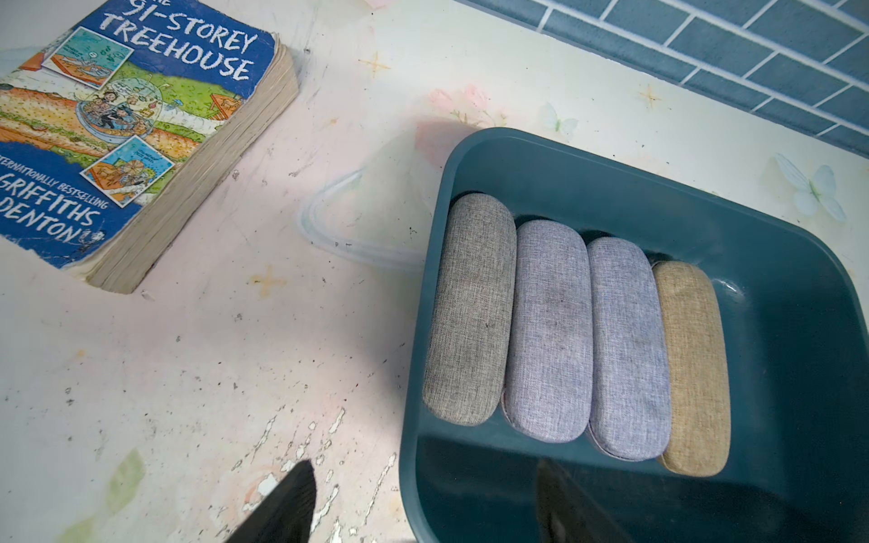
How close are the fingertips to the book at (x=117, y=141), distance-wise?
Roughly 10.2 in.
